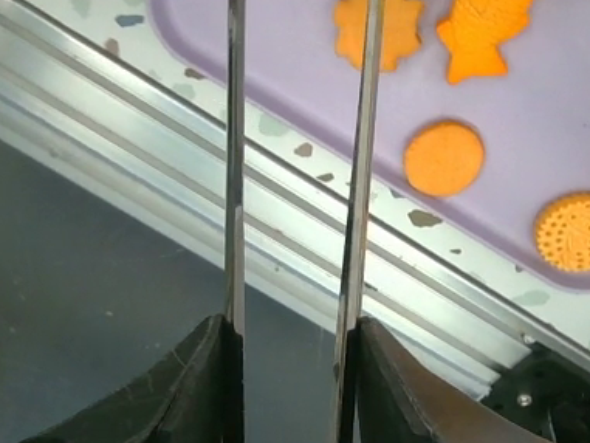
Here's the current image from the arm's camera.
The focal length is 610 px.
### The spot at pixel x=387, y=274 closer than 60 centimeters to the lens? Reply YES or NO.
YES

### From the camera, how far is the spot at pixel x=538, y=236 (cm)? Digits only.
33.7

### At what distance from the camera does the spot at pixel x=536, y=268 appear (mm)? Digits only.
350

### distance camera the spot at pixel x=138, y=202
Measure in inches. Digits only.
15.4

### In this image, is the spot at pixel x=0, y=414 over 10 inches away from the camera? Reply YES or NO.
YES

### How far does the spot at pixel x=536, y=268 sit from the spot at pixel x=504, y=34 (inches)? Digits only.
5.4

